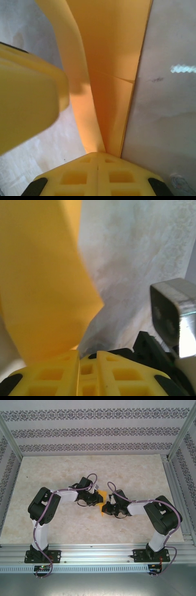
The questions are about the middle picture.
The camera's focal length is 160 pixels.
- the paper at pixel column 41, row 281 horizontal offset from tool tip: left 2.6cm
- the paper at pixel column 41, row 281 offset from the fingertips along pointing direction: 1.4cm
